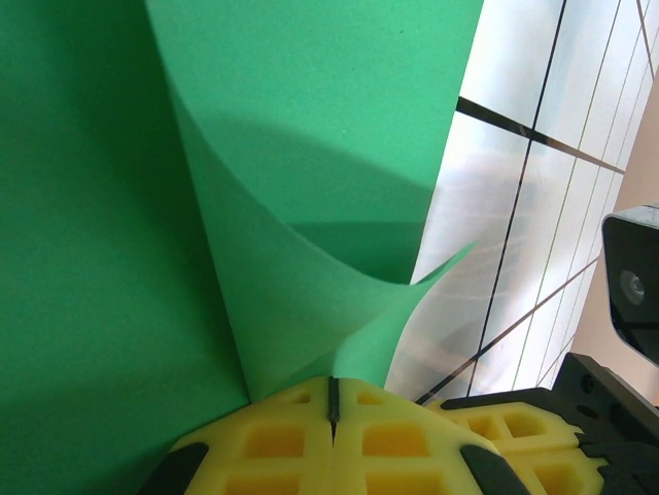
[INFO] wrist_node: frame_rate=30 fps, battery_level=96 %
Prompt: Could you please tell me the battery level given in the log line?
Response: The battery level in the log line is 96 %.

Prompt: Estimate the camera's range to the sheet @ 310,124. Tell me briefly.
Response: I'd estimate 2.7 in.

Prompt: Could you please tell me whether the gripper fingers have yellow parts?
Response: Yes, they do.

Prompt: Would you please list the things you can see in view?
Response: I can see green sheet-like material, yellow and black gripper parts, white tiles, and a dark device with a lens.

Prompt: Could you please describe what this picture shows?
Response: A close-up view shows yellow gripper fingers at a curled, folded piece of smooth green material, with white tiles and dark lines between them to the right.

